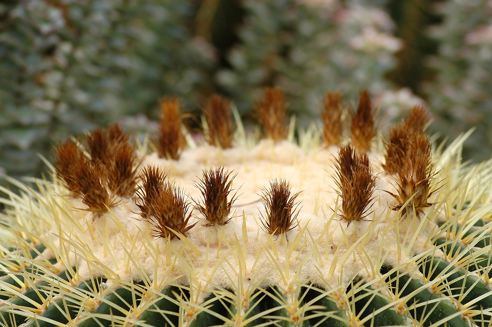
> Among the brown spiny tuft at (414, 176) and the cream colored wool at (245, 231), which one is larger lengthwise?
The cream colored wool, at its longest.
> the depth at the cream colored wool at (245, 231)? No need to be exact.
Approximately 0.32 m.
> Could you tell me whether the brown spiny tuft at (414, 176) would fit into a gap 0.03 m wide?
yep
